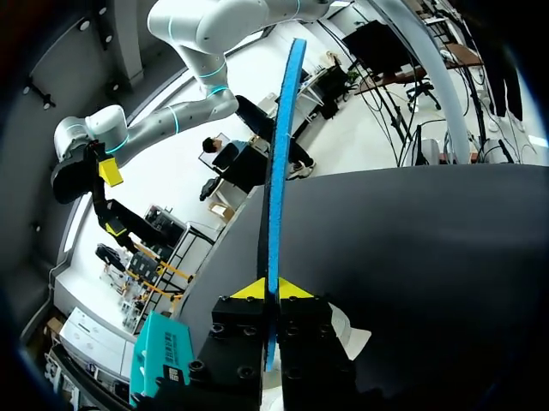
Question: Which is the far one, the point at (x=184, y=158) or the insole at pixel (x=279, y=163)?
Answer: The point at (x=184, y=158).

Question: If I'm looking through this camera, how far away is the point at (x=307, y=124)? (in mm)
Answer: About 3869 mm.

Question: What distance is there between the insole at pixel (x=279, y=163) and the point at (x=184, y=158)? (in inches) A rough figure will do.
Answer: About 123 in.

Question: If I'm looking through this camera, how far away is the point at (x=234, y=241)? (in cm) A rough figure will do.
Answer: About 68 cm.

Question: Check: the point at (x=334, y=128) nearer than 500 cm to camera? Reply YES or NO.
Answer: YES.

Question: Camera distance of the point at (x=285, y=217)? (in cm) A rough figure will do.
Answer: About 51 cm.

